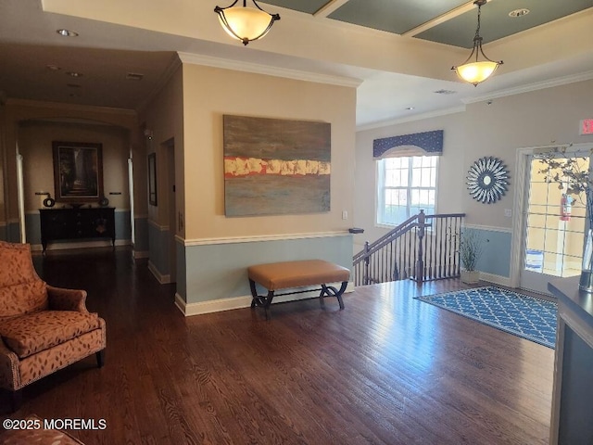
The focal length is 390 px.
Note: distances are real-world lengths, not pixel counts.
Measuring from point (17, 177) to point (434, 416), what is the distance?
7.60m

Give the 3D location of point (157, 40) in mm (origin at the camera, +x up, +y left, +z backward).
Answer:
(1758, 1338, -3732)

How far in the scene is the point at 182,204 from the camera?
4.48 meters

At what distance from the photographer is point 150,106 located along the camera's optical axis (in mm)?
6258

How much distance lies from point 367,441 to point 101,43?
164 inches

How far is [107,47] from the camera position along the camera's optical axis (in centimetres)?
397

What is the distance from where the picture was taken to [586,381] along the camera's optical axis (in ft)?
5.57

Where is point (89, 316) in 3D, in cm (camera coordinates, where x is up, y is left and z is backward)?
(-75, 164, -306)

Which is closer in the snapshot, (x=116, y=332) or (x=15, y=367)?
(x=15, y=367)

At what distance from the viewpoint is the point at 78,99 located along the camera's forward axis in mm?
6633

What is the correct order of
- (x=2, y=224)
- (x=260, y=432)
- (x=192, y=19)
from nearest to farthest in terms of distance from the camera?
1. (x=260, y=432)
2. (x=192, y=19)
3. (x=2, y=224)

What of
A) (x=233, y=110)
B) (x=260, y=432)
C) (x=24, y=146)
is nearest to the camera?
(x=260, y=432)

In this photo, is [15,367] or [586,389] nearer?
[586,389]

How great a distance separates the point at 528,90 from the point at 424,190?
278 centimetres

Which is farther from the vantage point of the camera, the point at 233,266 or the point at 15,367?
the point at 233,266

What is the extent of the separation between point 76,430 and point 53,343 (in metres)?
0.68

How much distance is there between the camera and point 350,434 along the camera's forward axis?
7.72 feet

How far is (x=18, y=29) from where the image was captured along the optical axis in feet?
11.6

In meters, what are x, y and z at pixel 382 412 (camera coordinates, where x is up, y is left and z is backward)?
(-1.27, -0.57, -2.58)

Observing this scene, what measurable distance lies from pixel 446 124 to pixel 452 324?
4.24 meters

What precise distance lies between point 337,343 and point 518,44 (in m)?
4.18

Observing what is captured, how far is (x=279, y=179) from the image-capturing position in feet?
15.6

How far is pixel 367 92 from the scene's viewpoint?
230 inches
